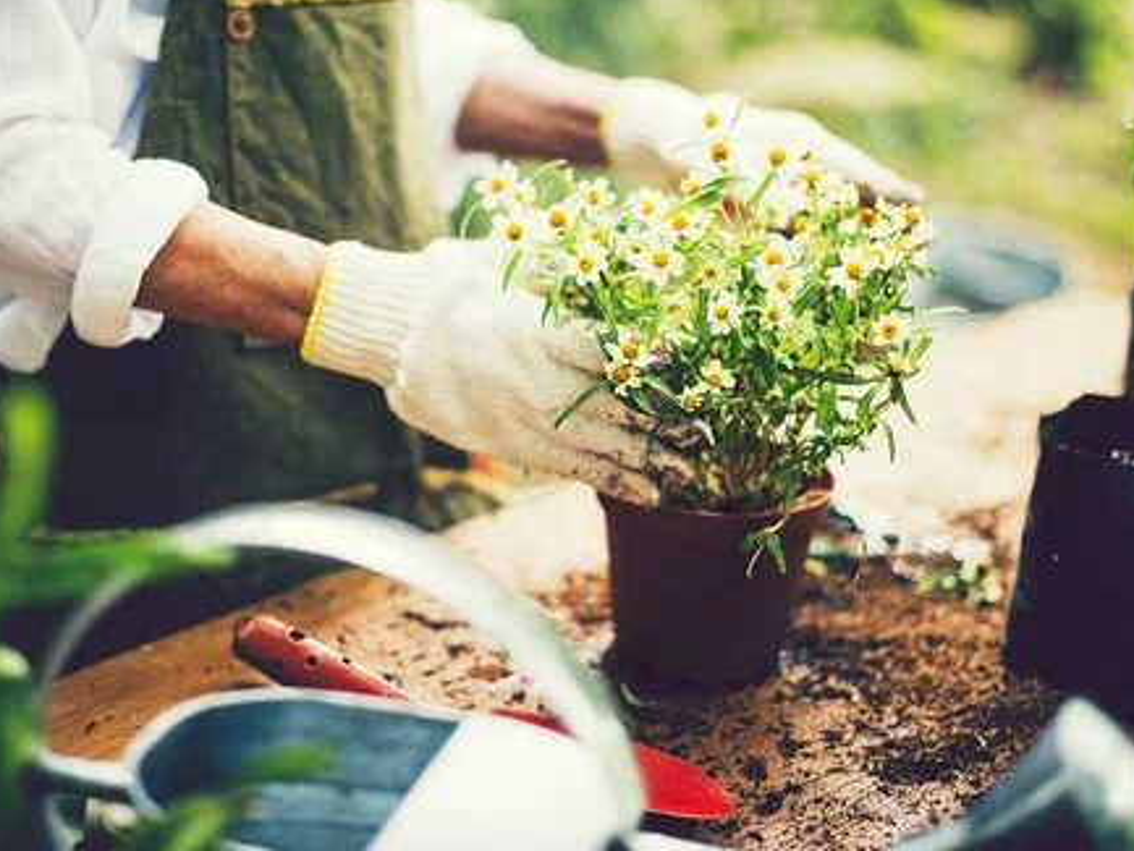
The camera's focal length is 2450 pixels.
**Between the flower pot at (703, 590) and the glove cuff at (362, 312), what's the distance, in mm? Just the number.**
224

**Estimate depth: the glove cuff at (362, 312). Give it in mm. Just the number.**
1256

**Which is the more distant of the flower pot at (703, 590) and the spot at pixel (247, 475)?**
spot at pixel (247, 475)

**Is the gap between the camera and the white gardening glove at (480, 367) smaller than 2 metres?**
yes

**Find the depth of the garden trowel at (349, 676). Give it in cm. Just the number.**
118.9

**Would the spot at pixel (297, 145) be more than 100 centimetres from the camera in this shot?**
yes

